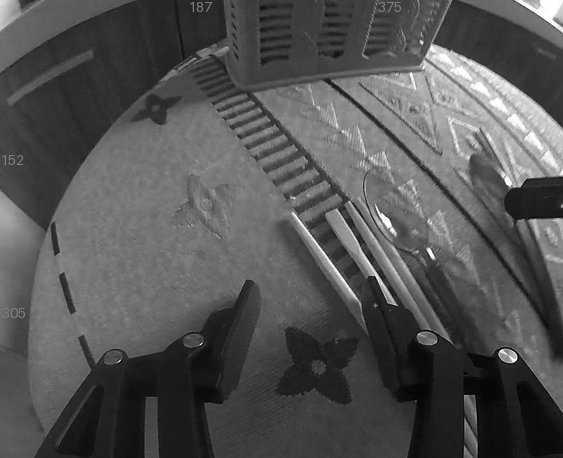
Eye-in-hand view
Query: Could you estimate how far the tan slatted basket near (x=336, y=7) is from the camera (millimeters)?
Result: It's about 141 mm away.
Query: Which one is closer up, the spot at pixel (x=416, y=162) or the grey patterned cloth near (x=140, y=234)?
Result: It looks like the grey patterned cloth near (x=140, y=234) is nearer.
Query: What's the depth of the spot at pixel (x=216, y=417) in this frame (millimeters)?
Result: Close to 106 mm.
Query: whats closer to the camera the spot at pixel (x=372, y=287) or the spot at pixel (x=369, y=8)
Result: The spot at pixel (x=372, y=287), by the look of it.
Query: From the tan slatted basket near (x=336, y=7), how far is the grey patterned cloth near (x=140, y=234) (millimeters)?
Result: 188 mm or so.
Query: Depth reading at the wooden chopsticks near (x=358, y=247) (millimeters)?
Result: 138 mm from the camera.
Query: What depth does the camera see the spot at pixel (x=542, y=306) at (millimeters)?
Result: I'd estimate 121 mm.
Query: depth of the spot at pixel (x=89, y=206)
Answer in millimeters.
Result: Roughly 150 mm.
